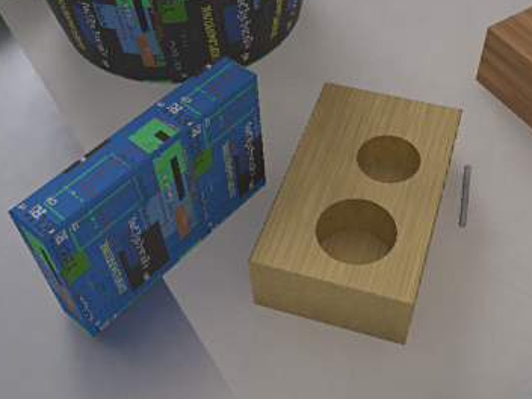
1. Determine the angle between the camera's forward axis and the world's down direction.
38°
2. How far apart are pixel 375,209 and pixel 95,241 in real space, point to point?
10.8 cm
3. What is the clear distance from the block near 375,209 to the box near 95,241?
1.6 cm
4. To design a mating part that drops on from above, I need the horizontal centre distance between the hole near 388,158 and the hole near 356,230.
4.0 cm
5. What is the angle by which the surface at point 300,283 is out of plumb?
1°
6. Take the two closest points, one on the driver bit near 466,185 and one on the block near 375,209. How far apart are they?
0.7 cm
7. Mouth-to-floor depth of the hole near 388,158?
1.7 cm
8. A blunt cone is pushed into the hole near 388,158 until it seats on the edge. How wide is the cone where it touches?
2.7 cm
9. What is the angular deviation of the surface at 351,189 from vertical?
90°
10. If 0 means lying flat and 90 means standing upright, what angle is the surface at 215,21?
83°
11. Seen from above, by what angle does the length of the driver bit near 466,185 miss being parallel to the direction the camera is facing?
18°
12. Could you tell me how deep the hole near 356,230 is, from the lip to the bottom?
2.2 cm
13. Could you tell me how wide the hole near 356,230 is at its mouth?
3.1 cm
